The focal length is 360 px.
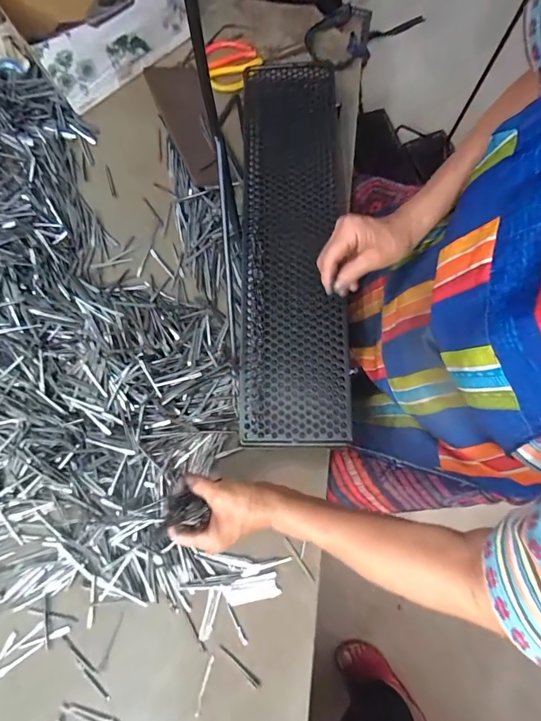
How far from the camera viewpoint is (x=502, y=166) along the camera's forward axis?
0.278 meters

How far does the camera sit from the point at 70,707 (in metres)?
0.461

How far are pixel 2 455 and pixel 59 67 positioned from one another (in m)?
0.616

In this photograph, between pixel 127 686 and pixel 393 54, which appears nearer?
pixel 127 686

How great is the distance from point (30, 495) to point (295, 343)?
42.7 centimetres

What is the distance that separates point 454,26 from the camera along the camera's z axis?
1.215 meters

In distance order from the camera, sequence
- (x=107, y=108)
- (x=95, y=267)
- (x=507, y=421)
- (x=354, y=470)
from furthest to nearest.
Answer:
(x=107, y=108)
(x=95, y=267)
(x=354, y=470)
(x=507, y=421)

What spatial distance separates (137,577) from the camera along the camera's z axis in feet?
1.606

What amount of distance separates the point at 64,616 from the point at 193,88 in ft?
2.922

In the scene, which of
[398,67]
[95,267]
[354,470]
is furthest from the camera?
[398,67]

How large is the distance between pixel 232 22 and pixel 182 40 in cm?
9.7

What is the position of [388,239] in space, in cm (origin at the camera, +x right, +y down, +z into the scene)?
(12.7, -13.1, 39.3)

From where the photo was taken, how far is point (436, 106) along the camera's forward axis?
1.112m

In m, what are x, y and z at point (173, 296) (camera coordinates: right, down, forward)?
(-0.154, -0.101, 0.577)

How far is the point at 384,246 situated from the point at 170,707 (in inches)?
24.37

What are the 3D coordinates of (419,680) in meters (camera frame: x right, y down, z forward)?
(0.347, 0.746, 0.846)

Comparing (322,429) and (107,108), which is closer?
(322,429)

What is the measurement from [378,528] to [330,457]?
7.04 inches

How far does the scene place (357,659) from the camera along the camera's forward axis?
857mm

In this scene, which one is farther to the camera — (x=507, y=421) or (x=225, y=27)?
(x=225, y=27)

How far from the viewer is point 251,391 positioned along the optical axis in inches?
18.79

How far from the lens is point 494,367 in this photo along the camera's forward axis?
0.272 m

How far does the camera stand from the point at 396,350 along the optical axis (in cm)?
45.0
